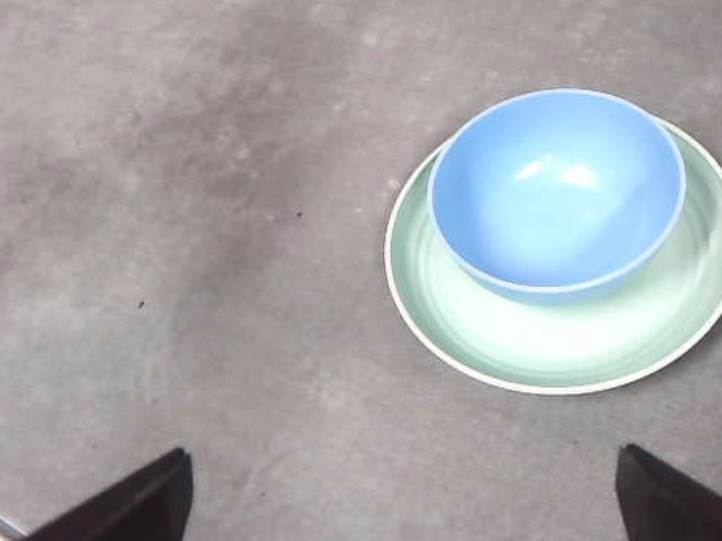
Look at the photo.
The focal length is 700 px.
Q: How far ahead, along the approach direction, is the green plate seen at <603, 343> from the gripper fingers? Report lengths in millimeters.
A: 248 millimeters more.
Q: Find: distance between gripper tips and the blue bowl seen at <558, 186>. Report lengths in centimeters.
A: Around 35.2 centimeters to the blue bowl seen at <558, 186>.
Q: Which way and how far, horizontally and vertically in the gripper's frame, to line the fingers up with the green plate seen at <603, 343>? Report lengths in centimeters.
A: The alignment correction needed for the green plate seen at <603, 343> in the gripper's frame is 11.0 centimeters right and 8.9 centimeters down.
